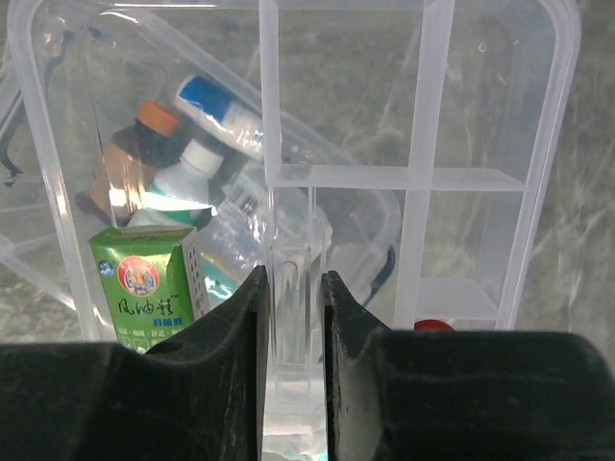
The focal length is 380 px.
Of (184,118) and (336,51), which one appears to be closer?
(184,118)

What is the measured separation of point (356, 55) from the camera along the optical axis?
0.31 m

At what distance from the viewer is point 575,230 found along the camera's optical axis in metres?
0.32

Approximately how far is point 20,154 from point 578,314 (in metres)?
0.52

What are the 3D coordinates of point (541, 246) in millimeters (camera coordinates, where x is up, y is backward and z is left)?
(-16, -327, -198)

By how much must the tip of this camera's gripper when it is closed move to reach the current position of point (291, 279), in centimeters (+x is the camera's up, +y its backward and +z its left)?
(-0.4, -0.1, 0.6)

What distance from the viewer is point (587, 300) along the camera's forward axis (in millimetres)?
333

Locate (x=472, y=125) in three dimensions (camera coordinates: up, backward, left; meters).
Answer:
(0.085, -0.312, -0.131)

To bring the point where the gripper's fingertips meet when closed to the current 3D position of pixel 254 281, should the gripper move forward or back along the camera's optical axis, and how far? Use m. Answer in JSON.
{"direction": "back", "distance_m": 0.028}

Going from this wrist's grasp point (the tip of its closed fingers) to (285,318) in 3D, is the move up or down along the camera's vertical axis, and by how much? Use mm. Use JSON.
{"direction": "down", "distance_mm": 20}

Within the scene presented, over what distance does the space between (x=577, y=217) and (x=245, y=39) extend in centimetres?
31.8

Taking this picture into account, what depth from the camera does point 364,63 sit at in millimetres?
307

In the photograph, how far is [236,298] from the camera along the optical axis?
0.350 feet

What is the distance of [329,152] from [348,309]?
0.781ft

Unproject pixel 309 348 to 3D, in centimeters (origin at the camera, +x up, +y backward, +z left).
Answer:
(-5.0, -15.8, 0.2)

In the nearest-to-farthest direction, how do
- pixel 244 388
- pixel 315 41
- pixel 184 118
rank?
pixel 244 388 < pixel 184 118 < pixel 315 41

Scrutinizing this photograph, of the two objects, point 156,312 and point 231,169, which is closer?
point 156,312

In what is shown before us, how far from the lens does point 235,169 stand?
0.29 metres

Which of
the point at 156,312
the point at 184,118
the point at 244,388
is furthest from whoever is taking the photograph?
the point at 184,118

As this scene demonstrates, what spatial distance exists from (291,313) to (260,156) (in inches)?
6.54

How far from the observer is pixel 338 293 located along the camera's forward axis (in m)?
0.11

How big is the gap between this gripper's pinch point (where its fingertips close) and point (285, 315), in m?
0.02

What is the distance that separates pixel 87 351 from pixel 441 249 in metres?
0.32

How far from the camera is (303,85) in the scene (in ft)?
1.02

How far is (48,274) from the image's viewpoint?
0.34 m

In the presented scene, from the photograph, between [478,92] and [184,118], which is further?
[478,92]

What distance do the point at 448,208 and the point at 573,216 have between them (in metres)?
0.11
